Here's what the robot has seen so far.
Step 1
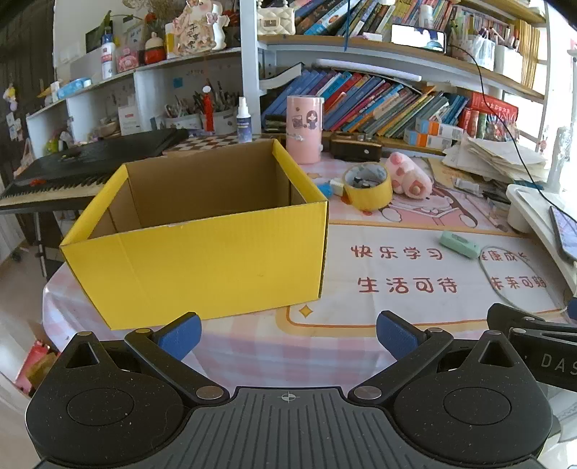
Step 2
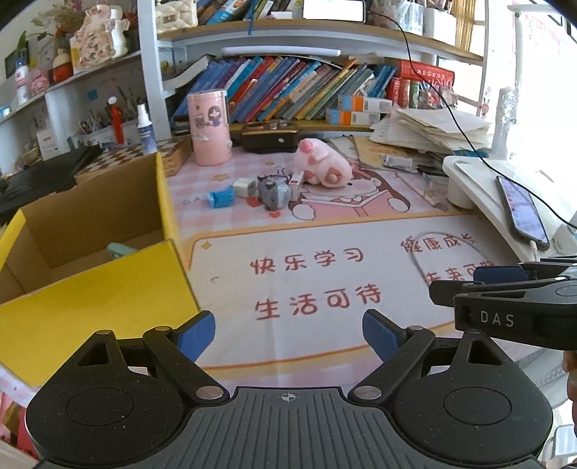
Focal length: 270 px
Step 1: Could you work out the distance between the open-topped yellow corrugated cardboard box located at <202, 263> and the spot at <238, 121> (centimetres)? around 45.4 cm
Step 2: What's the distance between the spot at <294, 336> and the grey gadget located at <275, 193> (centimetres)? around 21.3 cm
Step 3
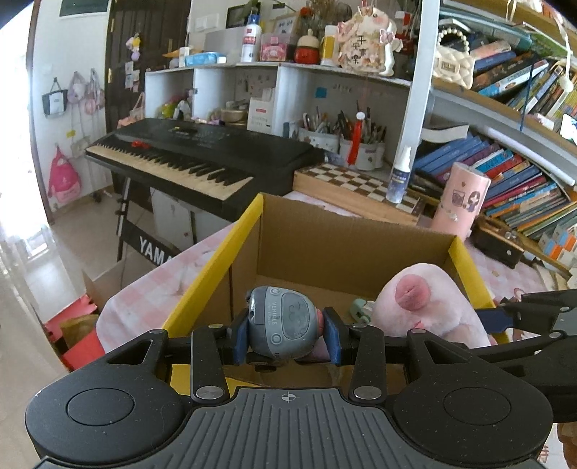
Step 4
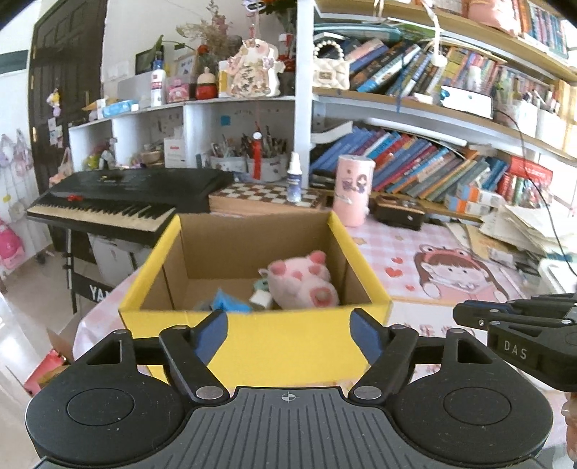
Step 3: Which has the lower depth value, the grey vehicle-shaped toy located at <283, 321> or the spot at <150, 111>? the grey vehicle-shaped toy located at <283, 321>
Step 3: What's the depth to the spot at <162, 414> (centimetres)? around 4.8 cm
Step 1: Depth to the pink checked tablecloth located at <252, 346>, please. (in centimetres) around 24.7 cm
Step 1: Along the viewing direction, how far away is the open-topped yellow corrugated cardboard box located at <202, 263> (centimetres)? around 21.4 cm
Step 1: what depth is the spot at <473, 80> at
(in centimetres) around 62.5 cm
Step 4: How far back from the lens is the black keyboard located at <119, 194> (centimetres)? around 72.2 cm
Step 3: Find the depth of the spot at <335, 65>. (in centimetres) around 56.5 cm
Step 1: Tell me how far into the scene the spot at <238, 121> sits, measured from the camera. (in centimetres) around 55.3 cm
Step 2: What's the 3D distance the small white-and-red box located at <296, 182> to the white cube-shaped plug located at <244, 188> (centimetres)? around 8.2 cm
